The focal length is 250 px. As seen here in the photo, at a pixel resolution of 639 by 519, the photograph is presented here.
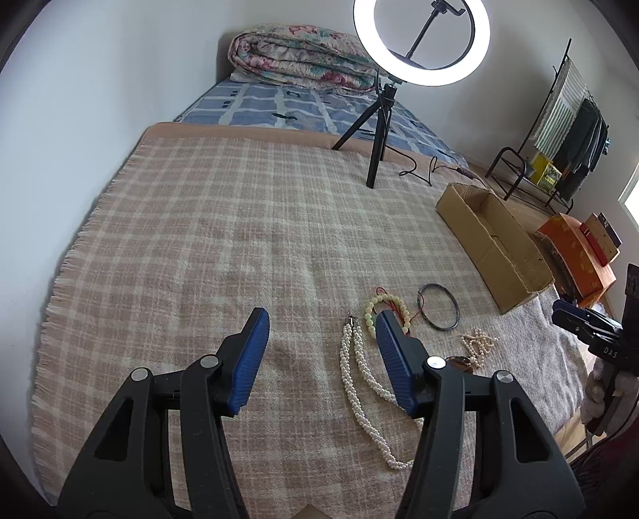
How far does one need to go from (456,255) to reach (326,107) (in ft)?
2.322

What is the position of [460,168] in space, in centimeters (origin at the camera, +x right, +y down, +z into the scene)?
(43.9, -26.2, 65.4)

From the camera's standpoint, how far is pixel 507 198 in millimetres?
1552

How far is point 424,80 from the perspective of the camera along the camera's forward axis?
1.101 ft

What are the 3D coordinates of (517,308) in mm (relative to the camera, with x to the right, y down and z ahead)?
(355, 101, 330)

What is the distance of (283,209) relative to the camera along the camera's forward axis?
34.4 cm

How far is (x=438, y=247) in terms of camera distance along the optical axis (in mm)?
372

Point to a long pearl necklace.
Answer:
(347, 377)

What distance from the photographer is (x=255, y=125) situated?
1.792ft

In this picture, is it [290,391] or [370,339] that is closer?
[290,391]

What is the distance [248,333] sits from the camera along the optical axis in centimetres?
9.3

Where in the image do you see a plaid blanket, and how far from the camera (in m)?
(224,240), 0.282 m

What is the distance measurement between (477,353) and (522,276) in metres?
0.247

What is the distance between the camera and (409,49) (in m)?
0.300

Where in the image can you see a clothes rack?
[567,132]

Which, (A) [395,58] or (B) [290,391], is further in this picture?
(A) [395,58]

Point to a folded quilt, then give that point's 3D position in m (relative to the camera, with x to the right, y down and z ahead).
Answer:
(296, 56), at (-0.106, -0.855, 0.824)

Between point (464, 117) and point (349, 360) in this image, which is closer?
point (349, 360)

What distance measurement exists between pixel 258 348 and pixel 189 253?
0.678 ft

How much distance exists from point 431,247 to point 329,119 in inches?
21.30

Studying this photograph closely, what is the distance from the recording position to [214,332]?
0.688ft
